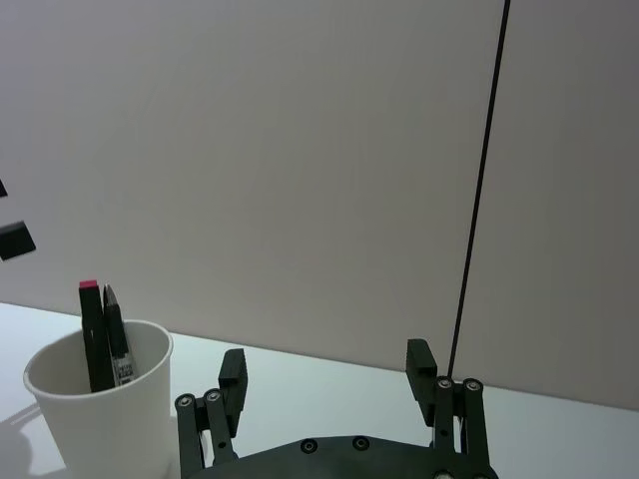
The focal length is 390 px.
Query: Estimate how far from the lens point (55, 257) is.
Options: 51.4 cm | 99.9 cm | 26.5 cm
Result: 51.4 cm
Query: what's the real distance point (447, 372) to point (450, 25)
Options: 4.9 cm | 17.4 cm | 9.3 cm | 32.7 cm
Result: 32.7 cm
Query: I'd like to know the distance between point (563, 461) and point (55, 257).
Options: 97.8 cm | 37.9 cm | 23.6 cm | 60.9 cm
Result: 60.9 cm
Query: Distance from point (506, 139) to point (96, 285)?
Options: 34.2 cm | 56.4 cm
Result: 34.2 cm
